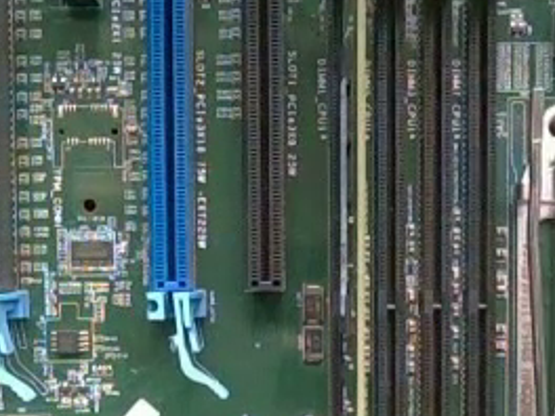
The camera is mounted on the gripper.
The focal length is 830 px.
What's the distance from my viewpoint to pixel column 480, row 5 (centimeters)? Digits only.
19.3

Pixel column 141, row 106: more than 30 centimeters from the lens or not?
no

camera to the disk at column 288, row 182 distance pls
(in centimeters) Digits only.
no disk in view

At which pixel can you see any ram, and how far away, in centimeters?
column 360, row 236, 18.3 centimeters

